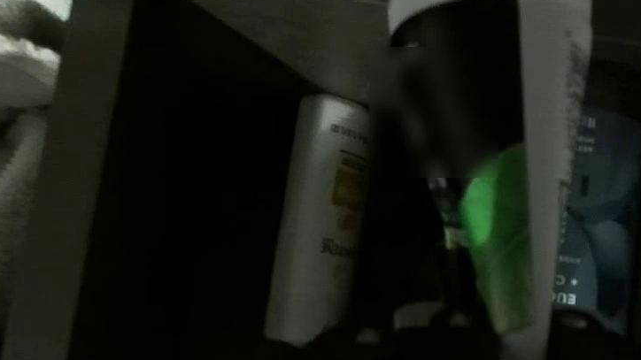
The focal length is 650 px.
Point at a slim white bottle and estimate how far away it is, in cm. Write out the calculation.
Location: (320, 219)
Endpoints: (282, 214), (360, 226)
Size in the image = √((360 - 282)² + (226 - 214)²) = 79 px
Actual size ≈ 3.7 cm
Depth = focal length × actual size / size in the image = 650 × 3.7 / 79 = 30.4 cm
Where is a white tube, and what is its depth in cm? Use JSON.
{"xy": [511, 192], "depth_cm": 12.0}
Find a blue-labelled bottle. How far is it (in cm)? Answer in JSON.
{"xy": [606, 202], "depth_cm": 21.6}
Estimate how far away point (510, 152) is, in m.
0.120
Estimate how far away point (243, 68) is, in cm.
26.1
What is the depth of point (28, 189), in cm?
21.0
